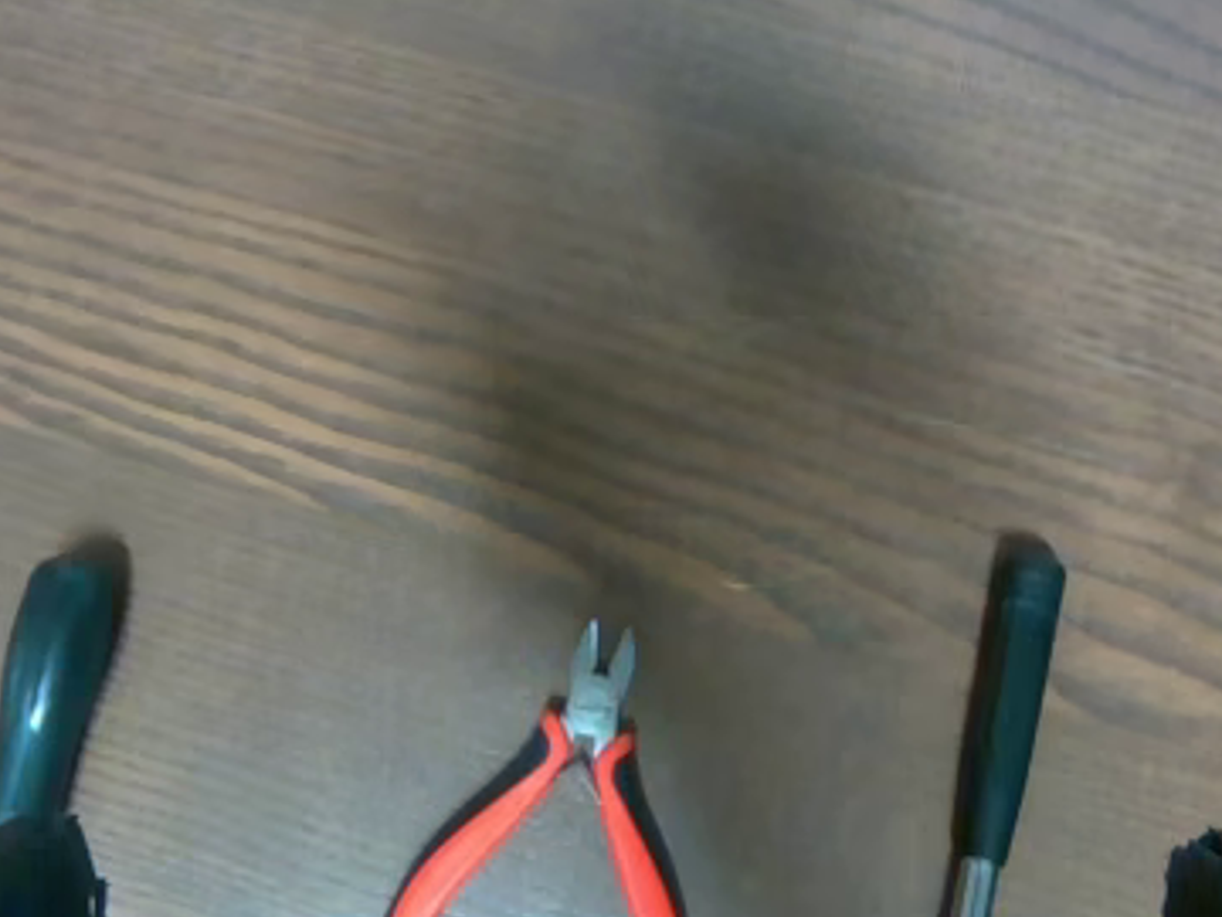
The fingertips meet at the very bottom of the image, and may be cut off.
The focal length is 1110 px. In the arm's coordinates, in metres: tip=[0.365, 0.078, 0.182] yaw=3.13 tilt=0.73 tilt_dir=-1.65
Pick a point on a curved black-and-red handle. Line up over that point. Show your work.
Curved black-and-red handle: at (480, 826)
Spot straight below the gripper: (584, 830)
Offset right in the picture ≈ -0.025 m
Offset up in the picture ≈ 0.001 m
Picture right, in the arm's axes = (cos(yaw), sin(yaw)) = (cos(3.13), sin(3.13)) = (-1.000, 0.012)
Picture up, in the arm's axes = (-sin(yaw), cos(yaw)) = (-0.012, -1.000)
Move = offset right * picture right + offset up * picture up = -0.025 * (-1.000, 0.012) + 0.001 * (-0.012, -1.000) = (0.025, -0.001) m
Target = tip + move = (0.365, 0.078) + (0.025, -0.001) = (0.390, 0.077) m
Distance to move = sqrt(0.025^2 + (-0.001)^2) = 0.025 m
Lined up before the move (within 0.02 m)? 0.025 >= 0.02, so no
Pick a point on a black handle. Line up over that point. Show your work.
Black handle: at (72, 599)
Spot straight below the gripper: (584, 830)
Offset right in the picture ≈ -0.127 m
Offset up in the picture ≈ 0.053 m
Picture right, in the arm's axes = (cos(yaw), sin(yaw)) = (cos(3.13), sin(3.13)) = (-1.000, 0.012)
Picture up, in the arm's axes = (-sin(yaw), cos(yaw)) = (-0.012, -1.000)
Move = offset right * picture right + offset up * picture up = -0.127 * (-1.000, 0.012) + 0.053 * (-0.012, -1.000) = (0.126, -0.055) m
Target = tip + move = (0.365, 0.078) + (0.126, -0.055) = (0.491, 0.023) m
Distance to move = sqrt(0.126^2 + (-0.055)^2) = 0.137 m
Lined up before the move (within 0.02 m)? 0.137 >= 0.02, so no
